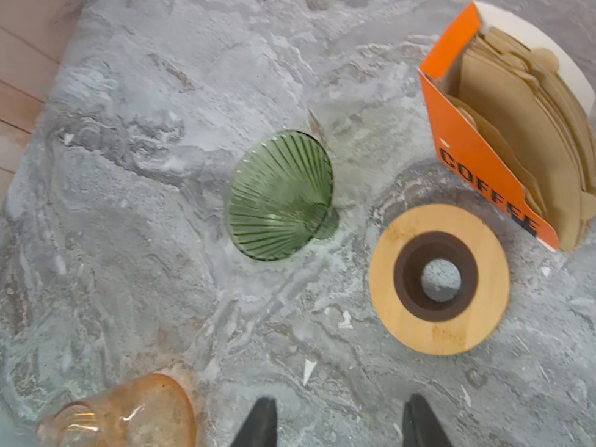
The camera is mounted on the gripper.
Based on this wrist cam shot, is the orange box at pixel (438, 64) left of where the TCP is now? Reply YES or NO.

NO

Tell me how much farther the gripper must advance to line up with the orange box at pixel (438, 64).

Close to 188 mm.

